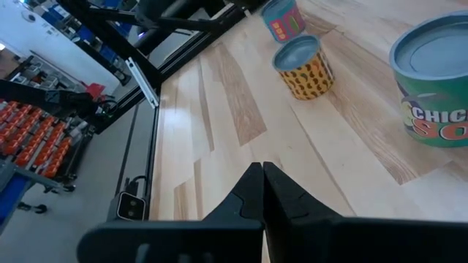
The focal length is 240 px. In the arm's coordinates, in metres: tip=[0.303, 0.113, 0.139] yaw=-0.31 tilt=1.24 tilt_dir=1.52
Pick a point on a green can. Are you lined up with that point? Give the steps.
Green can: pixel (435, 80)
Going straight down, the gripper lands at: (356, 256)
Offset right in the picture ≈ 0.098 m
Offset up in the picture ≈ 0.067 m
Picture right, in the arm's axes = (cos(yaw), sin(yaw)) = (cos(-0.31), sin(-0.31)) = (0.952, -0.305)
Picture up, in the arm's axes = (-sin(yaw), cos(yaw)) = (0.305, 0.952)
Move = offset right * picture right + offset up * picture up = 0.098 * (0.952, -0.305) + 0.067 * (0.305, 0.952) = (0.114, 0.034) m
Target = tip + move = (0.303, 0.113) + (0.114, 0.034) = (0.417, 0.147) m
Length of the move = sqrt(0.114^2 + 0.034^2) = 0.119 m
Lined up (within 0.02 m)? 0.119 >= 0.02, so no
